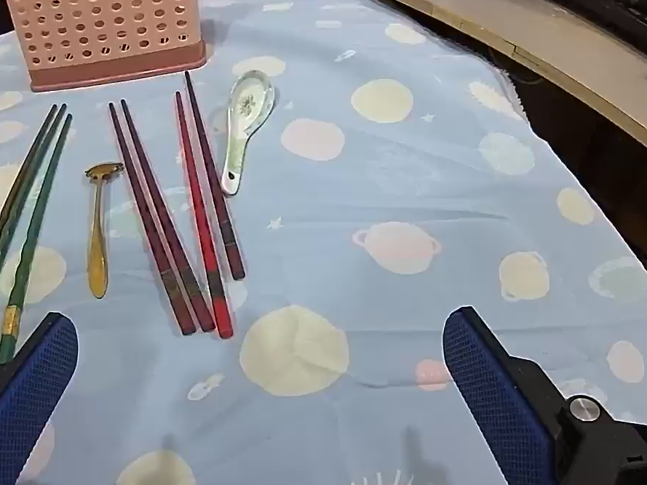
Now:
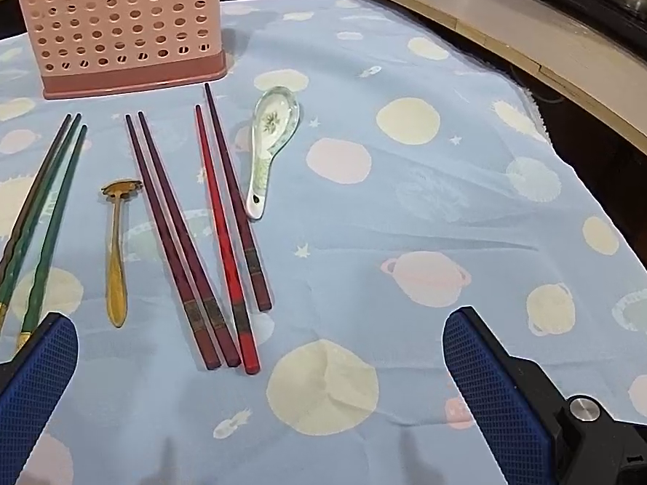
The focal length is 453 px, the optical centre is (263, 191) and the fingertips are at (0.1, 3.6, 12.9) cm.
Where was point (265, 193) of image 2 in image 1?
[240, 171]
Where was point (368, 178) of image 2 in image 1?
[341, 155]
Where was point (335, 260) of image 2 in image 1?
[307, 232]
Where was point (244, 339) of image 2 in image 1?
[218, 307]
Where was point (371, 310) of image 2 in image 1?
[342, 278]
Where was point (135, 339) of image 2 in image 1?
[114, 310]
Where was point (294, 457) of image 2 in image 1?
[266, 419]
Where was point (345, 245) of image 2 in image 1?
[317, 218]
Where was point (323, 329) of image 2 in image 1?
[294, 295]
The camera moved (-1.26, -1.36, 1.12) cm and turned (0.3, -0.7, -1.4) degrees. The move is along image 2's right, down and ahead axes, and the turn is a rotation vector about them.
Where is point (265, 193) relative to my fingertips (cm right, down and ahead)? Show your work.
In image 1: (240, 171)
Lens distortion: small
Without the rotation = (240, 171) rotated by (-0.3, 0.7, 1.4) degrees = (246, 173)
Parallax in y = 173 - 193 = -20 px
Pixels from centre = 173 - 191 = -18 px
Depth = (focal length * move down - pixels from centre * move ahead) / parallax = (453 * (-1.36) - (-18) * 1.12) / (-20) = (-616.08 - (-20.16)) / (-20) = -595.92 / (-20) = 29.8 cm
Right of the camera = (x - centre x) * depth / focal length = (265 - 263) * 29.8 / 453 = 0.1 cm
Down from the camera = (y - centre y) * depth / focal length = (193 - 191) * 29.8 / 453 = 0.1 cm
From the fingertips = (right, down, depth) - fingertips = (0.1, 0.1, 29.8) - (0.1, 3.6, 12.9) = (0.0, -3.5, 16.9) cm
Between the fingers? no
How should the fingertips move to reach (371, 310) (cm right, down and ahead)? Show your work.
In image 1: (342, 278)
Lens distortion: too large to triangulate
Depth by eye: about 23.3 cm
Right of the camera: about 5.8 cm
Down from the camera: about 6.4 cm
From the fingertips = (right, down, depth) - fingertips = (5.8, 6.4, 23.3) - (0.1, 3.6, 12.9) = (5.7, 2.8, 10.4) cm
Between the fingers? no
